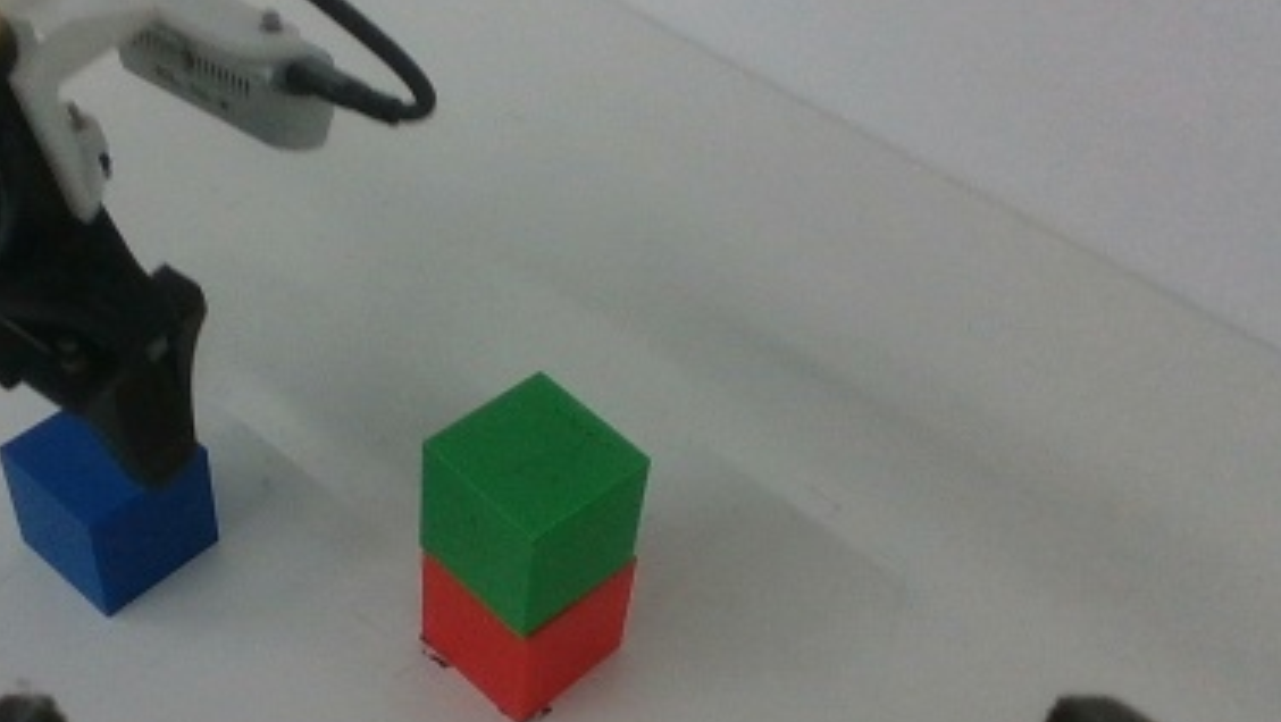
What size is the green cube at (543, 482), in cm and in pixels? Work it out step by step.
Physical size ≈ 6.6 cm
Edge pixels: (458, 577), (600, 420)
Apparent size = sqrt((600 - 458)^2 + (577 - 420)^2) = 212 px
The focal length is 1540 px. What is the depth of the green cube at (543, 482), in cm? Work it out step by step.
Depth = focal length * physical size / apparent size = 1540 * 6.6 / 212 = 47.9 cm
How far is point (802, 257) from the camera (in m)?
0.685
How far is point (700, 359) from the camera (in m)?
0.639
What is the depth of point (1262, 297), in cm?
64.8
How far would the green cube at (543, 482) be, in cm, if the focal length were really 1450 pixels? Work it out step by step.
Depth = focal length * physical size / apparent size = 1450 * 6.6 / 212 = 45.1 cm
